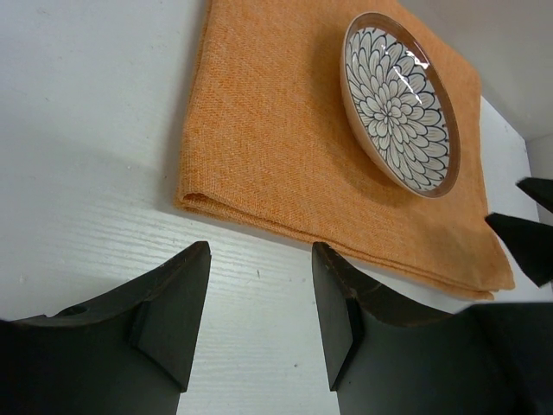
(1) Is the part of the plate at 396,99 lost if only the left half of the frame is kept? Return JSON.
Solution: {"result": "yes"}
(2) Would lifting the plate at 396,99 straight up in the picture leave it on the right side of the image? Return JSON.
Solution: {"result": "yes"}
